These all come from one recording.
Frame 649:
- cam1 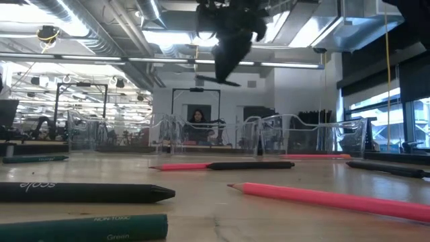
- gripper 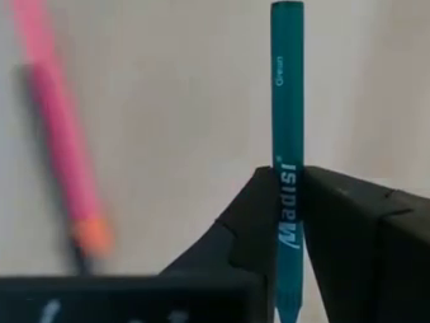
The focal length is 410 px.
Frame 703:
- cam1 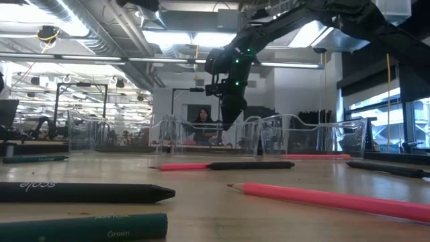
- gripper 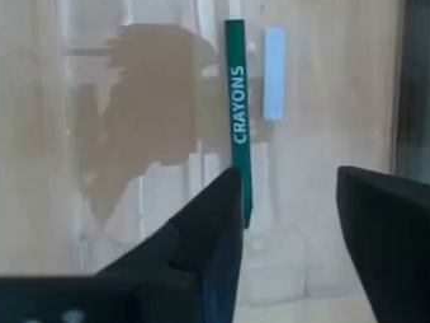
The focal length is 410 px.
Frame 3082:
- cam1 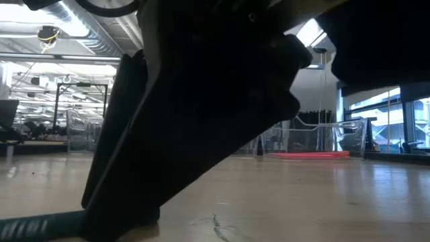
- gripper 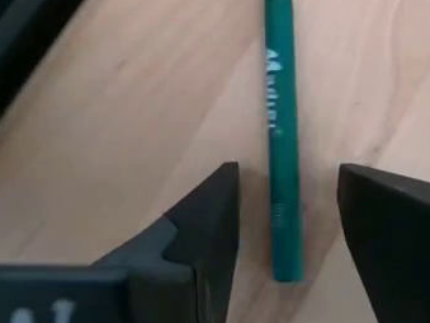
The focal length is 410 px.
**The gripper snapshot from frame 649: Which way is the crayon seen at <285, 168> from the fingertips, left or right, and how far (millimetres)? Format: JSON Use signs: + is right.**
{"right_mm": -2}

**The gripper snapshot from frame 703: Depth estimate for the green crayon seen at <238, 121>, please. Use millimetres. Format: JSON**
{"result_mm": 185}

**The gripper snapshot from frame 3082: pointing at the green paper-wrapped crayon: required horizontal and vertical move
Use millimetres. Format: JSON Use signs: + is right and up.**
{"right_mm": -3, "up_mm": 16}

